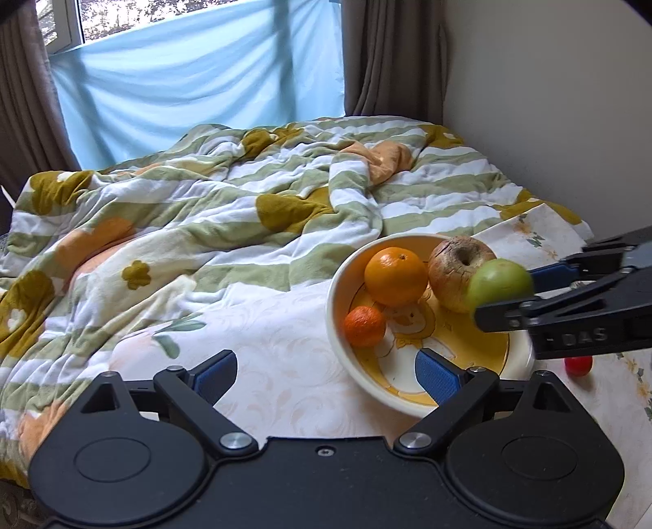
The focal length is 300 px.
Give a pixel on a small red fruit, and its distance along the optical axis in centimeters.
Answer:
(579, 364), 21.6 centimeters

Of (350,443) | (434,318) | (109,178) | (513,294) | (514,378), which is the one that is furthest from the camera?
(109,178)

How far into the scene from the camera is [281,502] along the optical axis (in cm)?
4.4

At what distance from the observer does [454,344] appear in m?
0.26

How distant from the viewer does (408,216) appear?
688 millimetres

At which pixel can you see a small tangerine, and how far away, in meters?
(364,326), 0.244 meters

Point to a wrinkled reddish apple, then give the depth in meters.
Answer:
(452, 273), 0.244 meters

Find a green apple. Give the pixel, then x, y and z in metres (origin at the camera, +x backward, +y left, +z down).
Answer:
[499, 283], at (-0.186, -0.120, -0.001)

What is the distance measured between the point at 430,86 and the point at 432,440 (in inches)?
57.33

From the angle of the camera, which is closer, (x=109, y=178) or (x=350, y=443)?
(x=350, y=443)

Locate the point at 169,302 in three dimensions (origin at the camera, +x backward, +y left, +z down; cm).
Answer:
(-53.8, 30.6, 3.5)

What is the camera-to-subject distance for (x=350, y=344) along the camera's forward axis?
0.25 metres

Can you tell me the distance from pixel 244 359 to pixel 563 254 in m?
0.44

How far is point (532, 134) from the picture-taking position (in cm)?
75.5

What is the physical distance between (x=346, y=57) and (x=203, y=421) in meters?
1.40

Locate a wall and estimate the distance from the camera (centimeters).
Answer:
[550,102], 62.3 centimeters

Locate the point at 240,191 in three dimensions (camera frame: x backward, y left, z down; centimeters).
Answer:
(-67.6, 20.3, -22.0)

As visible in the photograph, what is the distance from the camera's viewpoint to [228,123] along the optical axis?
118.9 centimetres

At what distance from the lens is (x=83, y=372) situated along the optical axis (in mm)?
432

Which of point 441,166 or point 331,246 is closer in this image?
point 331,246

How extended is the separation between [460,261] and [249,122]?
1.30 meters

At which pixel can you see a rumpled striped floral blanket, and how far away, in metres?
[224,204], 0.672 metres

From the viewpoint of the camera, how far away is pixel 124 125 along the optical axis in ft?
3.28
